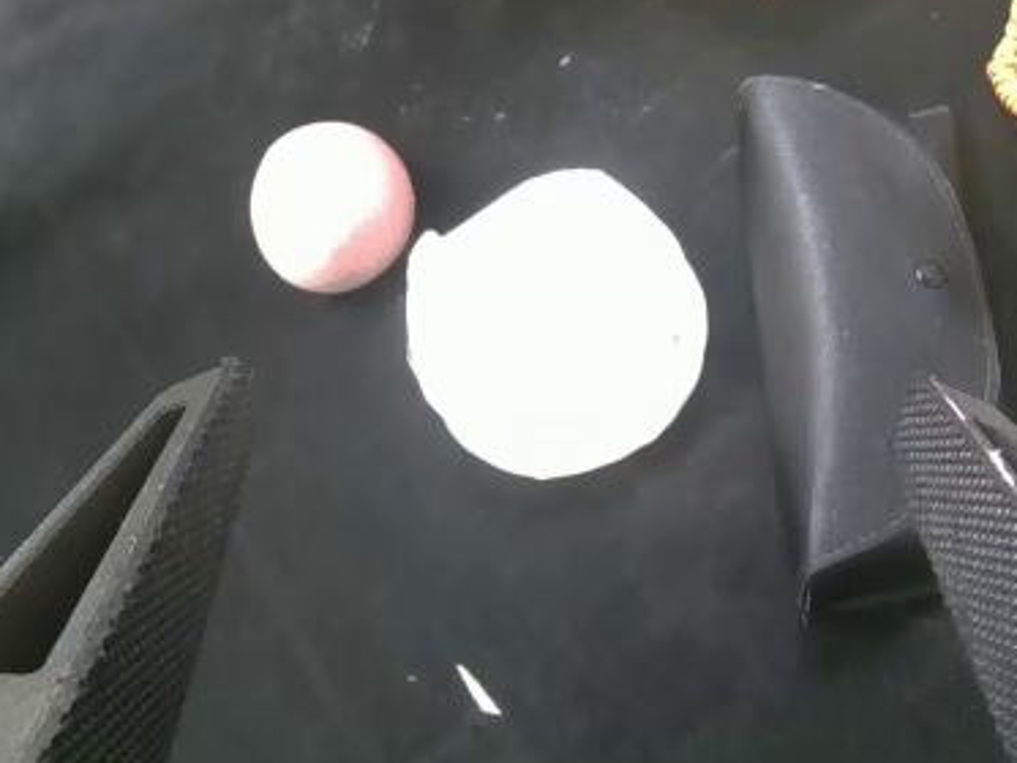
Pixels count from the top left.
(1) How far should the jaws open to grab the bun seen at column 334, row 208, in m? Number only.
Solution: 0.066
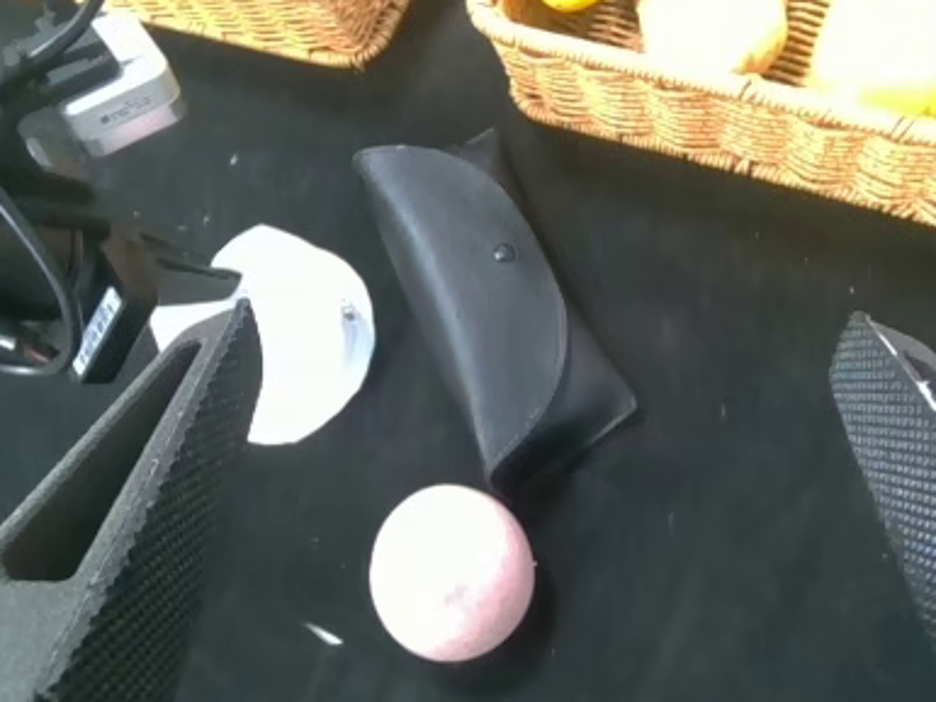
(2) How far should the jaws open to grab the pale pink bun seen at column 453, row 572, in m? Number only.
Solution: 0.066
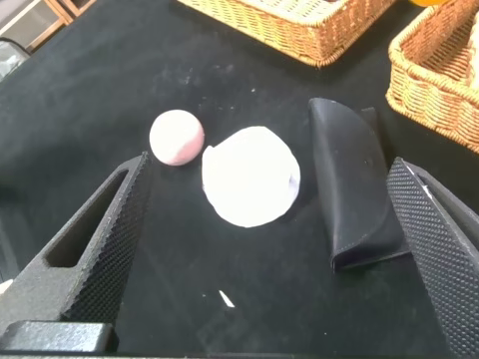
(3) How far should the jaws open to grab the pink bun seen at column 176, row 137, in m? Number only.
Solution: 0.067
